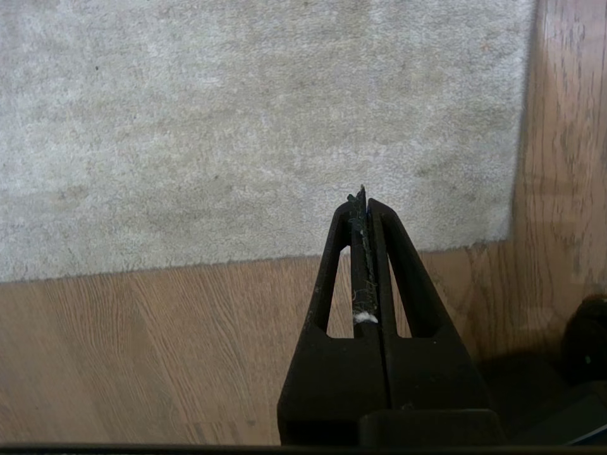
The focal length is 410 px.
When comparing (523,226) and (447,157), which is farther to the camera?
(523,226)

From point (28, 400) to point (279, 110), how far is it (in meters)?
0.61

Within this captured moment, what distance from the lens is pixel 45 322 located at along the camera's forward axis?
23.59 inches

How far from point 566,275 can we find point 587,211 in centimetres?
8.8

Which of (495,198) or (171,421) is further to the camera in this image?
(171,421)

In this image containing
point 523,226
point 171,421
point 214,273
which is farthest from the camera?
point 171,421

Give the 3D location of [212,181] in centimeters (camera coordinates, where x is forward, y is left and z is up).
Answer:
(48.0, 10.4, 5.3)

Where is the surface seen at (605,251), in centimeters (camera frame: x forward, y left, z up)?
(48.2, -37.3, -2.9)

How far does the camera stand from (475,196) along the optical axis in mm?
451

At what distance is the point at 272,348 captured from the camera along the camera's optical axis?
57.7 centimetres

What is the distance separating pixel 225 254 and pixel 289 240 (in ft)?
0.27

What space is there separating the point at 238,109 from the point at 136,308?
12.19 inches

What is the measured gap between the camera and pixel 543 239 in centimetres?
48.4

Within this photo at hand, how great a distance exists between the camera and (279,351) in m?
0.58

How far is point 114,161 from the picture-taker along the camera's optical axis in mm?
482

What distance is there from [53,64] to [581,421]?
2.003 feet

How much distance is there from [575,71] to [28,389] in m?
0.85

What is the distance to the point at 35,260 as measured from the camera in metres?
0.55

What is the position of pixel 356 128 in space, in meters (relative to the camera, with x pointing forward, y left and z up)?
(0.442, -0.057, 0.106)

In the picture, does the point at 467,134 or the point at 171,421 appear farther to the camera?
the point at 171,421

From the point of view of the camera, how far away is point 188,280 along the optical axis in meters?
0.54

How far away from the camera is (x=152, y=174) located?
19.04 inches

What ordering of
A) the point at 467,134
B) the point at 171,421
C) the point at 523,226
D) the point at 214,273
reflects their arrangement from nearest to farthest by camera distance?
the point at 467,134, the point at 523,226, the point at 214,273, the point at 171,421
